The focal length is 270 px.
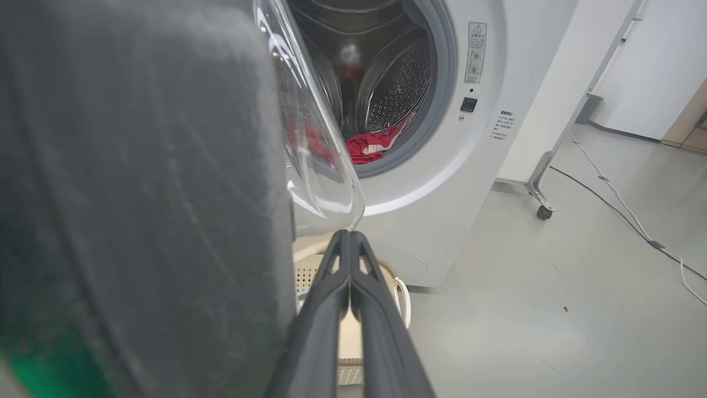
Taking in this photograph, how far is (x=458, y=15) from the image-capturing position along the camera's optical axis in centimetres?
35.1

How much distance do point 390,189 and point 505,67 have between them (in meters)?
0.26

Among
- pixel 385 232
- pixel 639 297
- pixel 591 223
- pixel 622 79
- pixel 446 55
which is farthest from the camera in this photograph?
pixel 622 79

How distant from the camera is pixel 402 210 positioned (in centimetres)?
53.6

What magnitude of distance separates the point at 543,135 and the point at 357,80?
30.84 inches

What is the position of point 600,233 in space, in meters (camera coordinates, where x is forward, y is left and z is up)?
(1.052, -0.988, -0.089)

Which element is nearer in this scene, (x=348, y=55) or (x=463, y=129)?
(x=463, y=129)

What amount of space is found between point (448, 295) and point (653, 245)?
1.03m

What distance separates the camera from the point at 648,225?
3.824ft

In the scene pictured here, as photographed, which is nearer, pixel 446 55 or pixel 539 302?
pixel 446 55

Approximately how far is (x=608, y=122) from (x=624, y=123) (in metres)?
0.14

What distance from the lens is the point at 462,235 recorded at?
56.6cm

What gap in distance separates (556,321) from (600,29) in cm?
88.9

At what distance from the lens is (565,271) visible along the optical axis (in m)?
0.84

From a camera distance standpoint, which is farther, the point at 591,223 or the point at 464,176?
the point at 591,223

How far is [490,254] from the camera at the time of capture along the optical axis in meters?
0.87

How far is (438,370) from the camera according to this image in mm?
551

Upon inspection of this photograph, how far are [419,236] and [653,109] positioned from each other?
3113 millimetres

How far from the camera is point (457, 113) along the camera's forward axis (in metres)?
0.43

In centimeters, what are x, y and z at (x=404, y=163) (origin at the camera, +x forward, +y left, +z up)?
(48.5, -9.0, 8.6)

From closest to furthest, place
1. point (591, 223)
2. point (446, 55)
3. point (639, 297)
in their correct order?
point (446, 55), point (639, 297), point (591, 223)

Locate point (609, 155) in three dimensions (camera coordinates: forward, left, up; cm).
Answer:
(188.2, -184.3, 40.7)

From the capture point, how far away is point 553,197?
4.033ft
